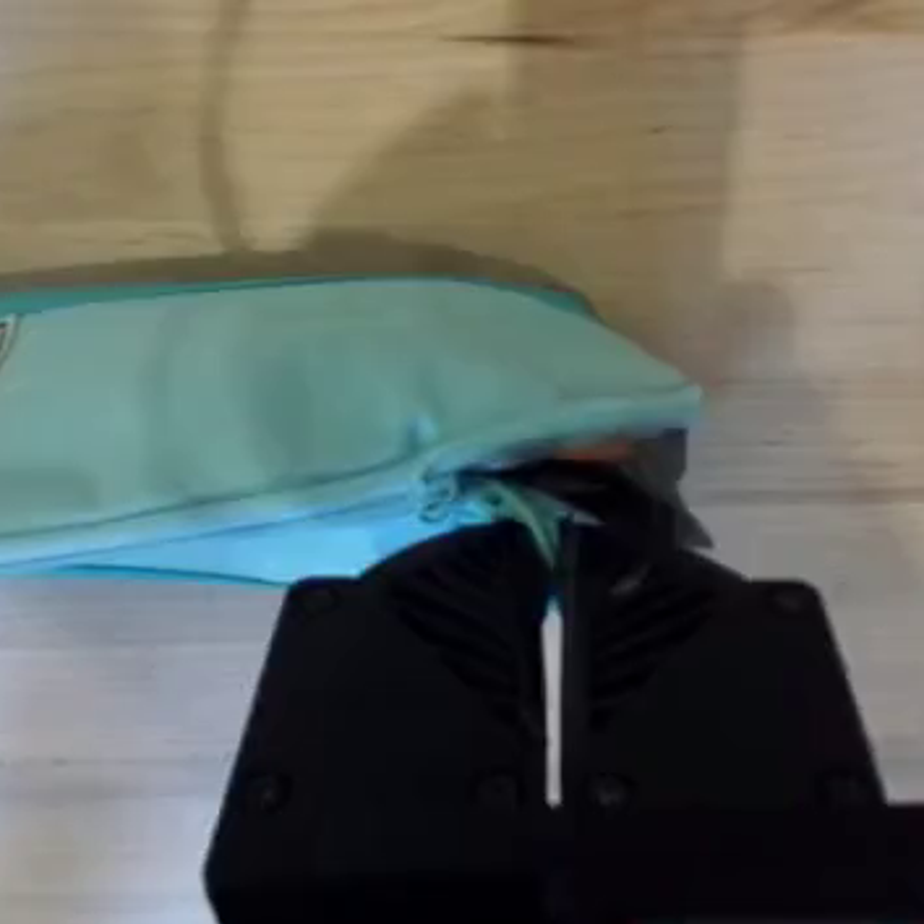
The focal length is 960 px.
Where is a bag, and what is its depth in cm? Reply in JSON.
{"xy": [220, 416], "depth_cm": 20.7}
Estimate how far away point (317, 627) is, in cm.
16.0
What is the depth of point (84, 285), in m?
0.263
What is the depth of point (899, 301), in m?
0.276
